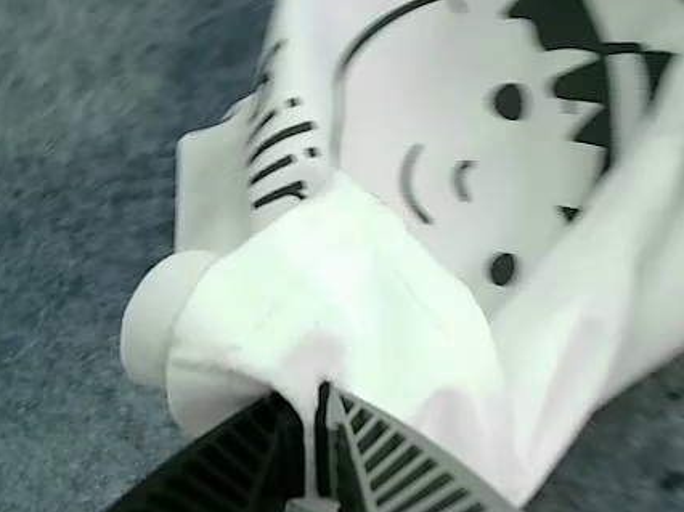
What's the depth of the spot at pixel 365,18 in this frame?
0.180 metres

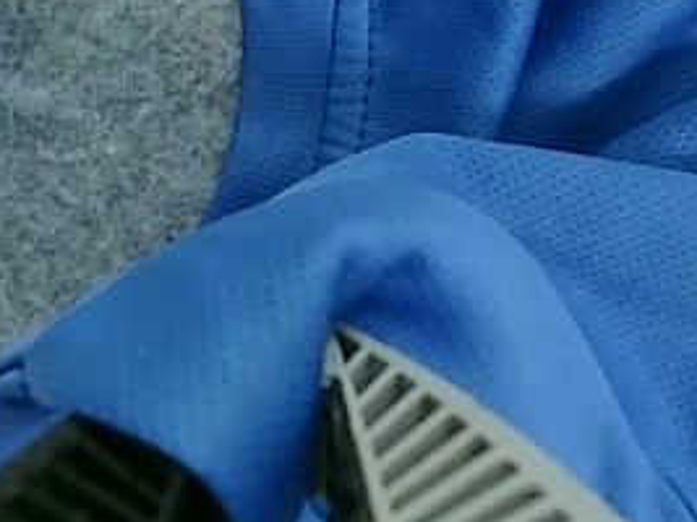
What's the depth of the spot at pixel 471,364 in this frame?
0.140 metres

